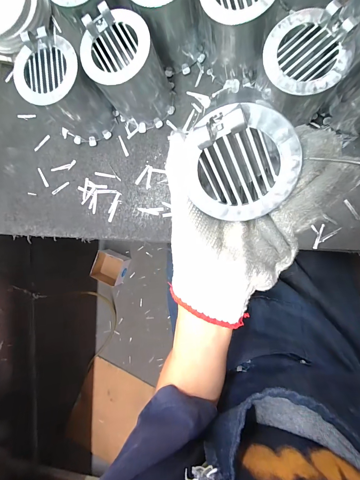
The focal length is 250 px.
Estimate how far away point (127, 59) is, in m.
0.298
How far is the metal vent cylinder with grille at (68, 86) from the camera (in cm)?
35.7
